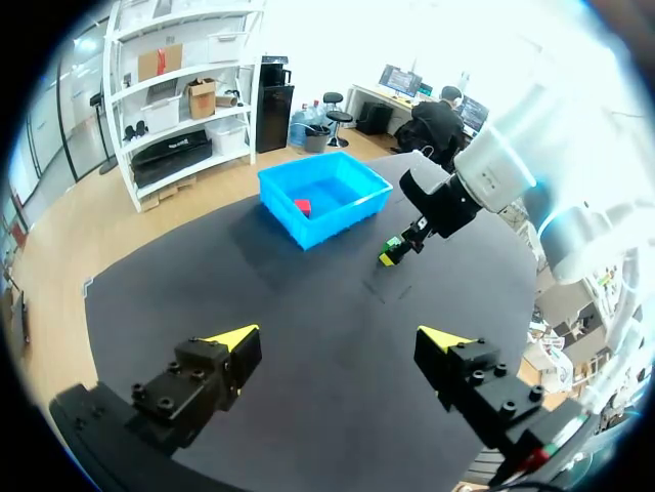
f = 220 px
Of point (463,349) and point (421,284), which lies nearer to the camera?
point (463,349)
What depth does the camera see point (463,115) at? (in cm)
190.4
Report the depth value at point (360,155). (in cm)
223.0
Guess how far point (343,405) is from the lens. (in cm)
22.2
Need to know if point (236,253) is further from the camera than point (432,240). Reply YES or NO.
NO.
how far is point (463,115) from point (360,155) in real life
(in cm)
143.2
